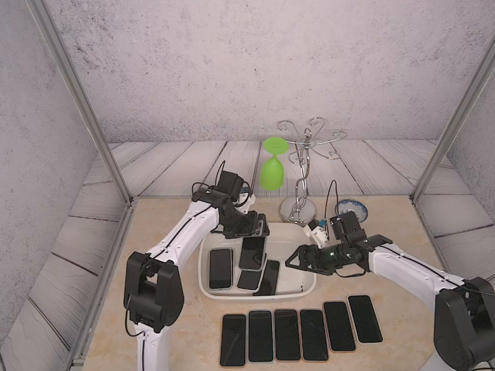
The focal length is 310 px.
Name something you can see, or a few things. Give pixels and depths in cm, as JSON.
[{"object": "pink case phone front", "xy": [312, 345], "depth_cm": 84.9}, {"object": "blue purple case phone", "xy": [366, 321], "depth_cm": 90.1}, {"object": "mint green case phone", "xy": [222, 266], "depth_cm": 98.3}, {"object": "pale pink case phone", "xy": [341, 338], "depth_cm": 86.8}, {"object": "green plastic wine glass", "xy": [271, 177], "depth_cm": 99.4}, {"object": "pink case phone", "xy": [266, 287], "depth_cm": 95.9}]
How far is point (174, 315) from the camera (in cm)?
56.3
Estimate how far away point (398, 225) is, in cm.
114.3
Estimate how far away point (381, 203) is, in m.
1.224
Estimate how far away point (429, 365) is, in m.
0.577
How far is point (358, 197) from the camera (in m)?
1.246
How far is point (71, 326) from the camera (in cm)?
90.2
